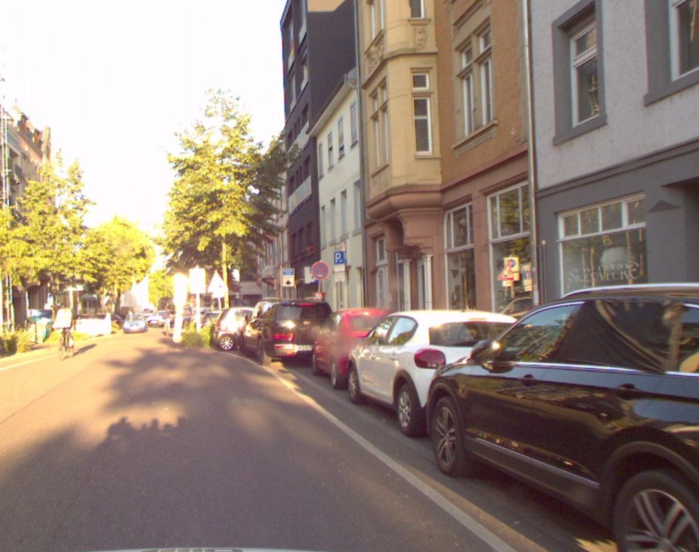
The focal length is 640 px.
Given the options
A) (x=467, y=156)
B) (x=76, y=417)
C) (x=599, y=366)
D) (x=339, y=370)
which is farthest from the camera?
(x=467, y=156)

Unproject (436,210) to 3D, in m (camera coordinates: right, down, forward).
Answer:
(2.07, -1.72, 18.55)

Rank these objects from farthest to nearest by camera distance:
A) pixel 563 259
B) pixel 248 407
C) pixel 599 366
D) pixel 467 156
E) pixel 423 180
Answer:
pixel 423 180, pixel 467 156, pixel 563 259, pixel 248 407, pixel 599 366

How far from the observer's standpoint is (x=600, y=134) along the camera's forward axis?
478 inches

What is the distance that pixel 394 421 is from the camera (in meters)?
8.77

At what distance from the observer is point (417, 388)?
7.66m

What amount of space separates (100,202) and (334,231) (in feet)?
48.1

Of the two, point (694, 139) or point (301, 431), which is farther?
point (694, 139)

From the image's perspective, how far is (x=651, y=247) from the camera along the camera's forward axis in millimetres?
11032

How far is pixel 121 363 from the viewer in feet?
55.8

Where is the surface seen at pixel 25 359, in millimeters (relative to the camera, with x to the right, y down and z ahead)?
(-11070, 2801, 19875)

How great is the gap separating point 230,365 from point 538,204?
26.5 ft

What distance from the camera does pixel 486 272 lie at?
16.3m

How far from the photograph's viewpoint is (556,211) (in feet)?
43.9

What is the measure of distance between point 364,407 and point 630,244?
6740 mm

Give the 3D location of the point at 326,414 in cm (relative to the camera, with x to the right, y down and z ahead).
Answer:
(-40, 196, 929)

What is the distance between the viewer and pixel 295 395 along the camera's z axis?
36.6ft

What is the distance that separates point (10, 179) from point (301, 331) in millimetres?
36608

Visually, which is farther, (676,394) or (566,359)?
(566,359)

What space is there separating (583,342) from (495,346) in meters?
1.04

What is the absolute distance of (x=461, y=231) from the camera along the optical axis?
18383 millimetres

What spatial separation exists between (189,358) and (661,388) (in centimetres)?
1633

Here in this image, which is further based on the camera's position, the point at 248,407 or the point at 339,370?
the point at 339,370
